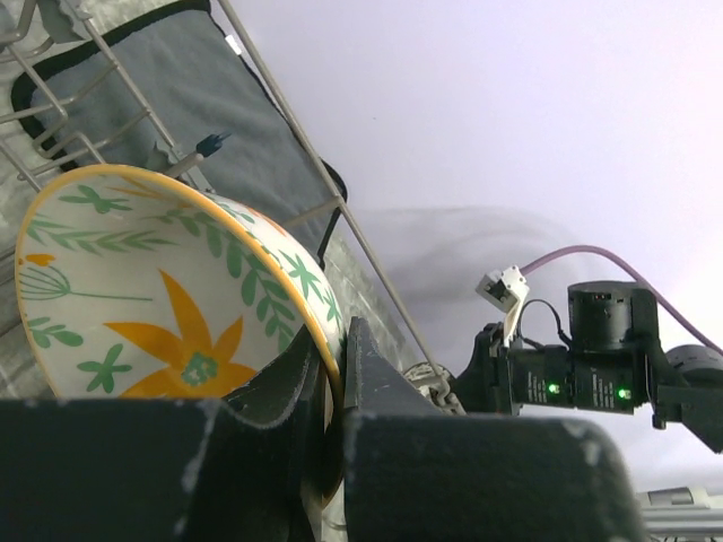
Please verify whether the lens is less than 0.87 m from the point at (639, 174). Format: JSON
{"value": true}
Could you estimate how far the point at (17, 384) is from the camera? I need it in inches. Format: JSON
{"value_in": 9.2}
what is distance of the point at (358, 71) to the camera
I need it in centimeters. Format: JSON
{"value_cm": 49.8}
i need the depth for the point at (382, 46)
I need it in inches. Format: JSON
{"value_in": 18.8}
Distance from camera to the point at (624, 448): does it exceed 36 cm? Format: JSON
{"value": true}
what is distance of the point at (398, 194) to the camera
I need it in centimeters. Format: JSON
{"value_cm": 56.7}
